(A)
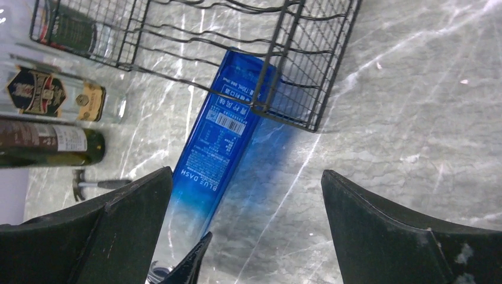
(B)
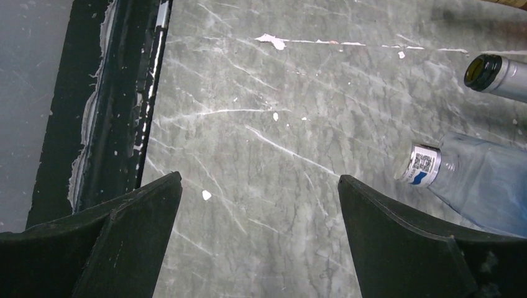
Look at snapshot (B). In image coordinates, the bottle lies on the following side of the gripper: right.
